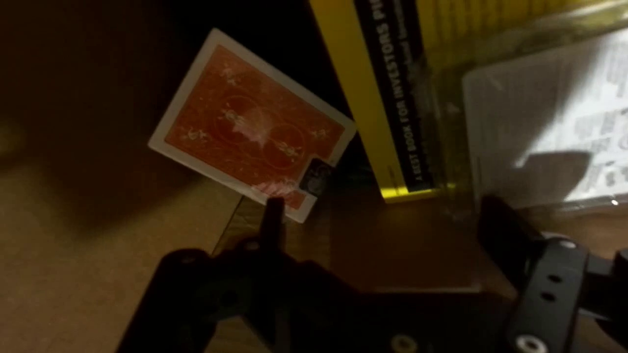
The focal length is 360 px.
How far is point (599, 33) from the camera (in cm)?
11.6
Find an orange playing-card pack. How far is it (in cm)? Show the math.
Pixel: (250, 123)
Opposite edges: (224, 184), (286, 76)
Size in pixels = √((286 − 224)² + (184 − 76)²) = 125 px
True size ≈ 6.5 cm
Distance from the camera = focal length × true size / size in pixels = 360 × 6.5 / 125 = 18.7 cm
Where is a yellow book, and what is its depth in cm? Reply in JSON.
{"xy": [377, 123], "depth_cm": 15.3}
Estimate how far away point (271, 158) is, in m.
0.191
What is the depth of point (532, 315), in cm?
7.8
